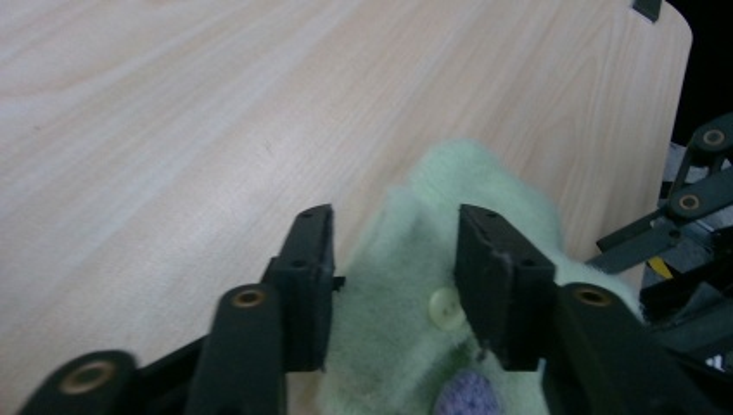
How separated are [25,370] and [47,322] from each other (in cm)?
1.3

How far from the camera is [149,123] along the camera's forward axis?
14.0 cm

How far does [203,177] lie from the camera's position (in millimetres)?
138

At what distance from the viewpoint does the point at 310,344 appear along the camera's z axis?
0.239 feet

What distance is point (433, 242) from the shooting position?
0.118 metres

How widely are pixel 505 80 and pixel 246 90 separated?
0.446ft

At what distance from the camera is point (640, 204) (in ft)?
0.639

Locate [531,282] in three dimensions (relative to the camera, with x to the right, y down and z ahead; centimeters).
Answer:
(3.0, 1.3, 6.7)

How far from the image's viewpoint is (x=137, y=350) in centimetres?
11.2

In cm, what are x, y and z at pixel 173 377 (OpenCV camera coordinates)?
(-3.3, 2.9, 6.3)

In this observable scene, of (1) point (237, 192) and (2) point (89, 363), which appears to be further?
(1) point (237, 192)

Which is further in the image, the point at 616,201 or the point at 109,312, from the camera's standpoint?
the point at 616,201

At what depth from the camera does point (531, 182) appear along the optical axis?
181 millimetres

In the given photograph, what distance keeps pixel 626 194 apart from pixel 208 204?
20.3cm

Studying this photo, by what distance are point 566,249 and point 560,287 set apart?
0.118 m

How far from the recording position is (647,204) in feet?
0.644

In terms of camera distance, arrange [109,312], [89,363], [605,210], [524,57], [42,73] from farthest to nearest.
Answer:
[524,57], [605,210], [42,73], [109,312], [89,363]

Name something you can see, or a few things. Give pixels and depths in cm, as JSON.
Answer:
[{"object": "toy", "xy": [471, 178], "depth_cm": 14.2}]
